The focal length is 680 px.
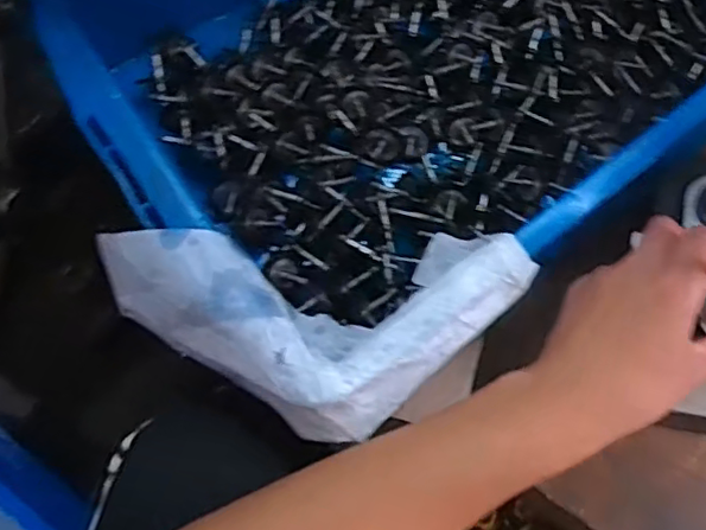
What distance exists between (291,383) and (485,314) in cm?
10.4

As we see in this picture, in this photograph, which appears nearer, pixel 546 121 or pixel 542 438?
pixel 542 438

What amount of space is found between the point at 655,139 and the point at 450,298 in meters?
0.16

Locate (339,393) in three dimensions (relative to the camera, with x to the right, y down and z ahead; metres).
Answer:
(-0.004, 0.060, 0.351)

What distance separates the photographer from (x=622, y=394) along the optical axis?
330 millimetres

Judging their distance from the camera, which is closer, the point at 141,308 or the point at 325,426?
the point at 325,426

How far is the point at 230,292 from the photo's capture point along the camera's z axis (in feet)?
1.22

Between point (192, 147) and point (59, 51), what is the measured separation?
116 millimetres

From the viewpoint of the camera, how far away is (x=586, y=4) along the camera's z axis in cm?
53.3

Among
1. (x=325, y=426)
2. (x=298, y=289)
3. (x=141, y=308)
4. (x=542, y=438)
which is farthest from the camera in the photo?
(x=298, y=289)

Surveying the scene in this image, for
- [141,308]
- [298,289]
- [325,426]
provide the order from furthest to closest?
1. [298,289]
2. [141,308]
3. [325,426]

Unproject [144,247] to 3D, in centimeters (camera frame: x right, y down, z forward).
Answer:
(-10.8, -1.2, 39.2)

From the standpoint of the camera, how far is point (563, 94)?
0.51 metres

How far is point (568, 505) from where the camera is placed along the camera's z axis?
436 millimetres

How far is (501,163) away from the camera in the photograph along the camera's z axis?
0.50 metres

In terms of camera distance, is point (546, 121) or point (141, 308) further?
point (546, 121)

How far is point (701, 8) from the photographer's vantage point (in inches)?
20.48

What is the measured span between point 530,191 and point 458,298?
15.9 centimetres

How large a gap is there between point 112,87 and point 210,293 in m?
0.15

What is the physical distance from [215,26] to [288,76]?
8.4 centimetres

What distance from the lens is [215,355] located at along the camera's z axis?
391mm

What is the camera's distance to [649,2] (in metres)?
0.52

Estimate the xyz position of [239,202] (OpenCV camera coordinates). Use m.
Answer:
(-0.077, -0.046, 0.498)
